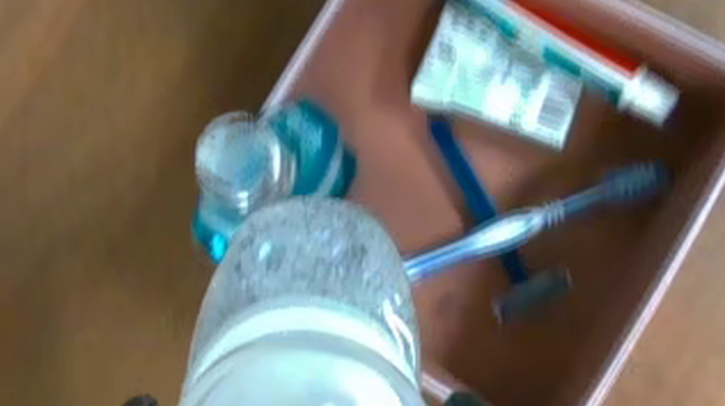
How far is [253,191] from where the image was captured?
0.27 metres

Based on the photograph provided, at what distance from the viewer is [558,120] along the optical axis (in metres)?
0.40

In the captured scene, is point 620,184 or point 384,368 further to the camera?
point 620,184

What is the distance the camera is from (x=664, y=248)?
35.4cm

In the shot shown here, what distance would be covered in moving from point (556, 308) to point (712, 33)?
0.584 feet

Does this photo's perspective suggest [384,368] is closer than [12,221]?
Yes

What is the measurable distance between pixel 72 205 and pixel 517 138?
0.27 metres

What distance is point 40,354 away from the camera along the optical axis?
44.5cm

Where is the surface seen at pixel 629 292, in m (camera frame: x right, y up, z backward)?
(0.129, -0.043, -0.374)

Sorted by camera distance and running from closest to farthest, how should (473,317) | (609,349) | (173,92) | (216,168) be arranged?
(216,168) < (609,349) < (473,317) < (173,92)

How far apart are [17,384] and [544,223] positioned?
1.070 feet

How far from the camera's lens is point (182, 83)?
452 mm

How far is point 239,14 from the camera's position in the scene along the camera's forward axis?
453 mm

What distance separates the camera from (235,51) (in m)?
0.45

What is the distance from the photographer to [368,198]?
0.43m

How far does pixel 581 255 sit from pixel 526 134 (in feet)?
0.24

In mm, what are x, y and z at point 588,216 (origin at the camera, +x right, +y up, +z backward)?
(123, -7, -420)

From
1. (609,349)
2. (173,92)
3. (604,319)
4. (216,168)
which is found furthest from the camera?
(173,92)

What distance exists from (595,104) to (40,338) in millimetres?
356

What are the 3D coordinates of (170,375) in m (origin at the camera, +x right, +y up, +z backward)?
(-0.114, -0.101, -0.437)

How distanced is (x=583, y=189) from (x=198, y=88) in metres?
0.23

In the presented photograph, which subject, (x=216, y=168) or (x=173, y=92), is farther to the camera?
(x=173, y=92)

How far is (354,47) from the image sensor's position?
0.44 metres
